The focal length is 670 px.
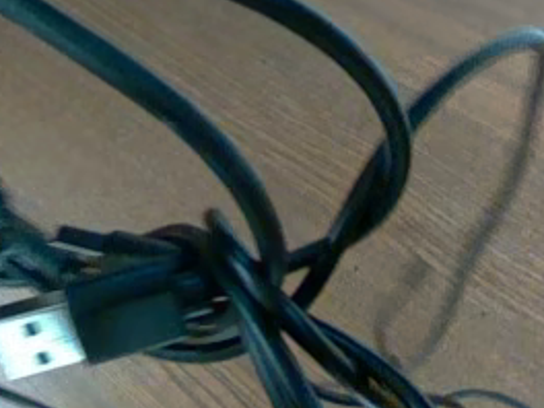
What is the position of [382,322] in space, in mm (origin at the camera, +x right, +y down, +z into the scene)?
(70, 78, 445)

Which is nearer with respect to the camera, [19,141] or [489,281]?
[489,281]

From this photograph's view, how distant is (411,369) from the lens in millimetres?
433

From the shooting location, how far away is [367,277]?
0.455m

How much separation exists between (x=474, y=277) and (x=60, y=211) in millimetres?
304

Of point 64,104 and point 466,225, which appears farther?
point 64,104

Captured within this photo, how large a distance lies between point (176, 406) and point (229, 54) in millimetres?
270

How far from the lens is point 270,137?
500mm

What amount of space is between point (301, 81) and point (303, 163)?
0.067 metres

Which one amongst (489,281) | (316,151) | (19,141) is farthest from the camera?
(19,141)

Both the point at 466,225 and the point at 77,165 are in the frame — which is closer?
the point at 466,225

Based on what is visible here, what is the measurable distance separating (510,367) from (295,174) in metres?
0.188

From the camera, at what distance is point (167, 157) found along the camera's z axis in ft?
1.671

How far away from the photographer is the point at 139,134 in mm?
520

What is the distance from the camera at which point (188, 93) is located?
20.62 inches

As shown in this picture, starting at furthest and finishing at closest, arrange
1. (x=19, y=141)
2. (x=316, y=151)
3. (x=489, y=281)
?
(x=19, y=141) > (x=316, y=151) > (x=489, y=281)

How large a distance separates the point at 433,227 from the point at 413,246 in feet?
0.061

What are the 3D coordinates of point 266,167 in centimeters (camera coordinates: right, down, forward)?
(-0.5, -2.6, 49.2)

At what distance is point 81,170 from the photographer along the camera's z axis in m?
0.518

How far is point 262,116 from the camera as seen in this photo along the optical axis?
0.507 metres

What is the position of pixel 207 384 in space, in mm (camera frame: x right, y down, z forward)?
(-45, 123, 449)

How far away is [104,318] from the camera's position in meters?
0.102

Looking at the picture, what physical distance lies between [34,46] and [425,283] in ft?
1.238
